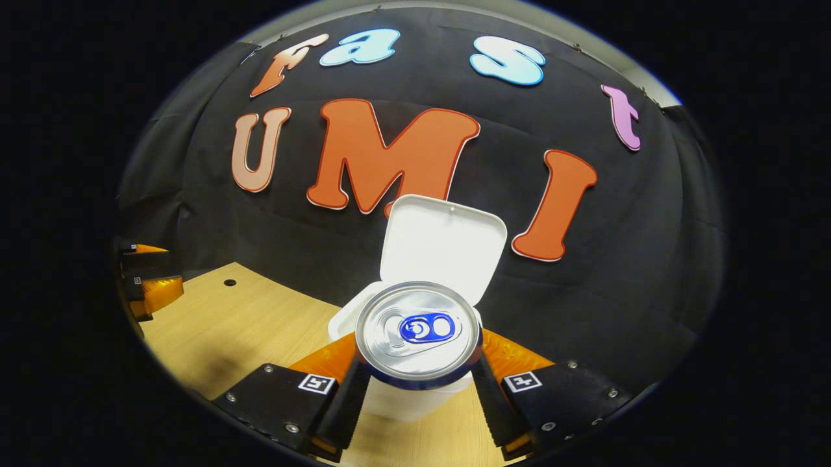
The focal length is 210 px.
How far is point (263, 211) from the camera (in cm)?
49.3
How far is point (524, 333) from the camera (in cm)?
52.8
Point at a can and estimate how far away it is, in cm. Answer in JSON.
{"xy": [417, 328], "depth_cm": 10.5}
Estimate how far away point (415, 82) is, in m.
0.319
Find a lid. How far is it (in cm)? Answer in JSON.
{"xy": [445, 237], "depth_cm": 31.9}
